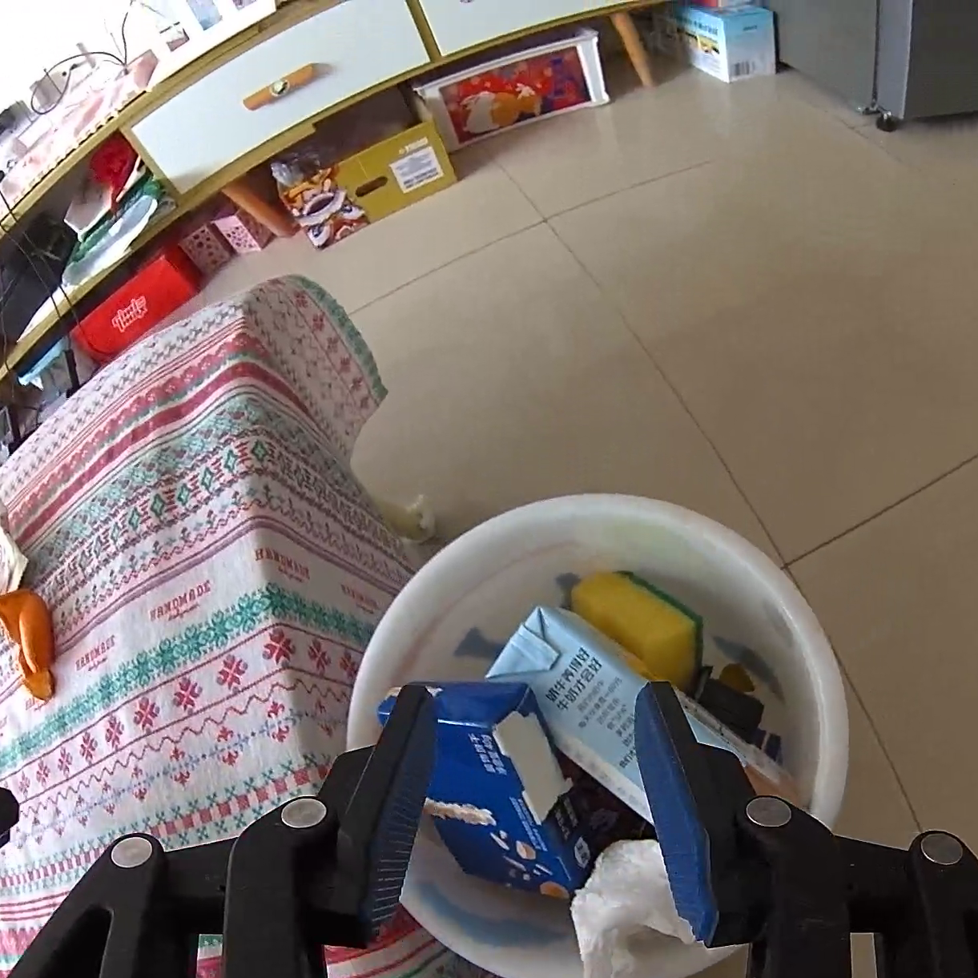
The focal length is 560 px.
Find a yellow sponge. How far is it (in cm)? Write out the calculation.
Pixel: (649, 623)
Opposite edges: (584, 579), (699, 662)
Size in pixels = sqrt((699 - 584)^2 + (662 - 579)^2) = 142 px
Actual size: about 6.8 cm
Depth = focal length * actual size / size in pixels = 560 * 6.8 / 142 = 26.8 cm
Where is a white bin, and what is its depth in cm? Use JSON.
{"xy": [485, 583], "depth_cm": 26.9}
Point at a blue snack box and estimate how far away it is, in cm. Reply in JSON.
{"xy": [498, 800], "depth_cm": 19.4}
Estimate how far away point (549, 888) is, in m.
0.20
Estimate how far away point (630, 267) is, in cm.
75.7
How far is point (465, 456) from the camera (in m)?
0.68
